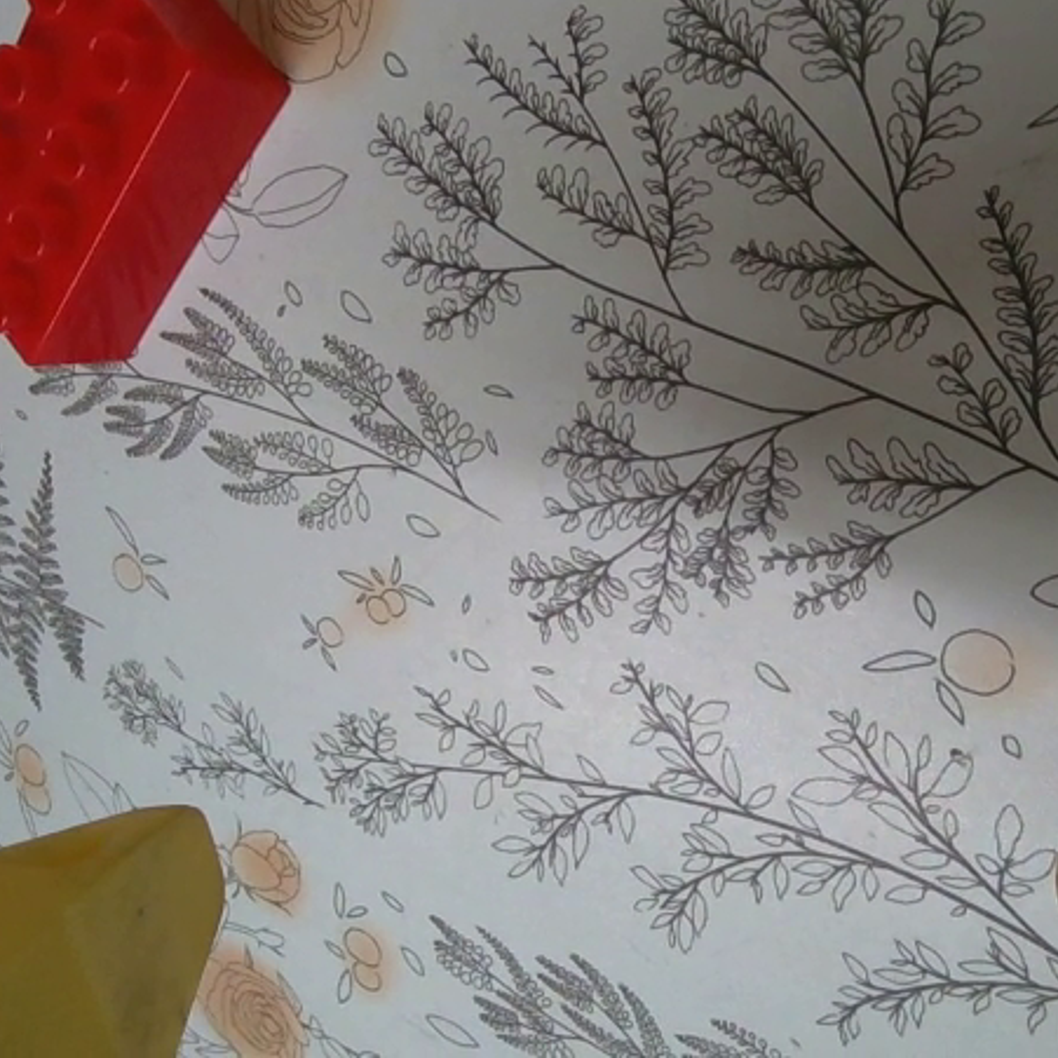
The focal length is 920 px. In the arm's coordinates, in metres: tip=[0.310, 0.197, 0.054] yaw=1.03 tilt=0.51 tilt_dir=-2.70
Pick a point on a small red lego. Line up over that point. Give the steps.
Small red lego: at (55, 219)
Going straight down, the gripper lands at: (761, 697)
Gap right in the image ≈ -0.107 m
Gap up in the image ≈ 0.072 m
Image right, in the arm's axes = (cos(yaw), sin(yaw)) = (cos(1.03), sin(1.03)) = (0.515, 0.857)
Image up, in the arm's axes = (-sin(yaw), cos(yaw)) = (-0.857, 0.515)
Move = gap right × image right + gap up × image up = -0.107 × (0.515, 0.857) + 0.072 × (-0.857, 0.515) = (-0.117, -0.055) m
New position = tip + move = (0.310, 0.197) + (-0.117, -0.055) = (0.193, 0.142) m
Distance to move = √((-0.117)² + (-0.055)²) = 0.129 m
Lined up before moving (within 0.02 m)? 0.129 ≥ 0.02, so no
